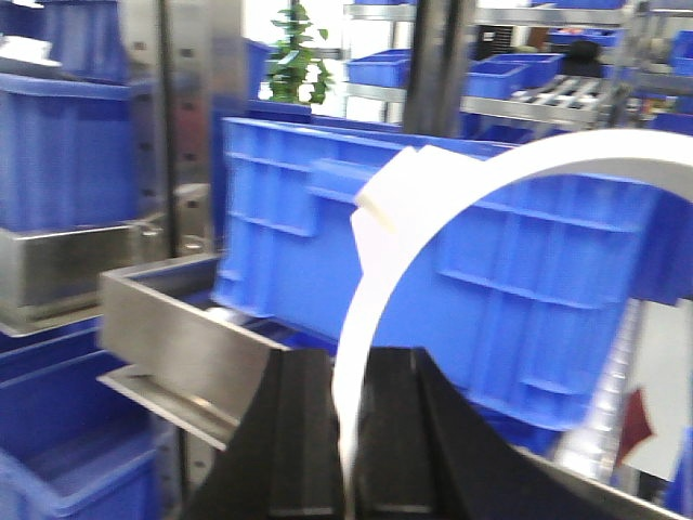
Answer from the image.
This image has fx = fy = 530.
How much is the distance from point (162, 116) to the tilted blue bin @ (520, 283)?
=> 0.43 metres
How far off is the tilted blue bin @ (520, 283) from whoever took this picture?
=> 0.35 metres
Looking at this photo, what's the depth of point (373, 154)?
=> 0.42 metres
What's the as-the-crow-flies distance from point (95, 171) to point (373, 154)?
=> 0.36 metres
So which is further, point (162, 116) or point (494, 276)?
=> point (162, 116)
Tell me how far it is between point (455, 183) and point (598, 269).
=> 0.27 metres
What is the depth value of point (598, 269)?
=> 0.34 metres
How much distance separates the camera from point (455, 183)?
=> 0.11 metres
